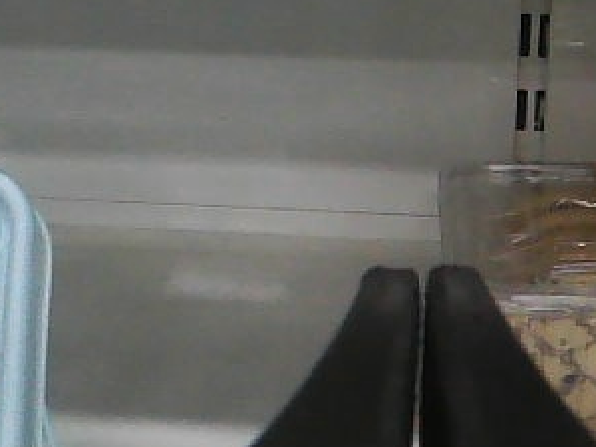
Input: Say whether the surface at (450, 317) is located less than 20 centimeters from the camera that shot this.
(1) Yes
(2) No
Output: (1)
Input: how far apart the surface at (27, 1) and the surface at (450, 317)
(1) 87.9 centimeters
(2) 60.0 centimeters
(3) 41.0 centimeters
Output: (2)
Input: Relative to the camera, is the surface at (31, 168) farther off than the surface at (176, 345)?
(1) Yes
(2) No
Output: (1)
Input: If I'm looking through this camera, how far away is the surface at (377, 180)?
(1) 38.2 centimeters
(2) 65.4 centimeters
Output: (2)
